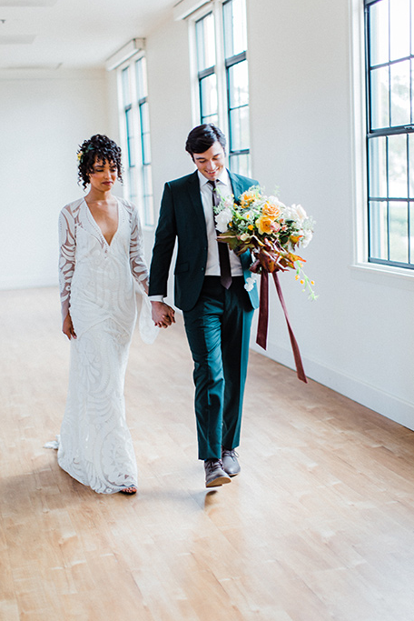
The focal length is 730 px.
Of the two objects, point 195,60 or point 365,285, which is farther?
point 195,60

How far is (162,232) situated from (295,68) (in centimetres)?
244

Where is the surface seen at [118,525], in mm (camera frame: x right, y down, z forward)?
(-376, 911, 3124)

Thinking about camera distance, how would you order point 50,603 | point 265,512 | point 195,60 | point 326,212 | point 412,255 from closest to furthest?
1. point 50,603
2. point 265,512
3. point 412,255
4. point 326,212
5. point 195,60

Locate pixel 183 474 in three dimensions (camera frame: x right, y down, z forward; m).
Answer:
(-0.12, 0.82, 3.69)

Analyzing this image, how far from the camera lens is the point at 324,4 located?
4.75 metres

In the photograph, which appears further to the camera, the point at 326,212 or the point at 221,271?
the point at 326,212

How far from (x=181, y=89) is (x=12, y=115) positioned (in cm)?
492

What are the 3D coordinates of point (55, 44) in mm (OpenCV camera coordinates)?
(-2001, -3521, 9728)

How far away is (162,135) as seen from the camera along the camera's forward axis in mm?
8886

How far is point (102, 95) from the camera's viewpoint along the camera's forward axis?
12251 mm

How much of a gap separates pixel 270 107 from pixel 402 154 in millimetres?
1791

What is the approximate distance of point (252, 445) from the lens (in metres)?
4.03

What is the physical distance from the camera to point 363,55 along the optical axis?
4412mm

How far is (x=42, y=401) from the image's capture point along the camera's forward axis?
5.15 m

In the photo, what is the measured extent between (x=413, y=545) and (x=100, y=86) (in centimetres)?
1077

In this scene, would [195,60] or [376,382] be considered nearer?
[376,382]

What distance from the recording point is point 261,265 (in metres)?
3.24

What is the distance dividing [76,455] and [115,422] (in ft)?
1.15

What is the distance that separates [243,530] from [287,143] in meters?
3.32

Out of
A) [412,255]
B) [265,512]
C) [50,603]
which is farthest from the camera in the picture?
[412,255]

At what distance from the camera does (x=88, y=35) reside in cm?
923

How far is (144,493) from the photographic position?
3463mm
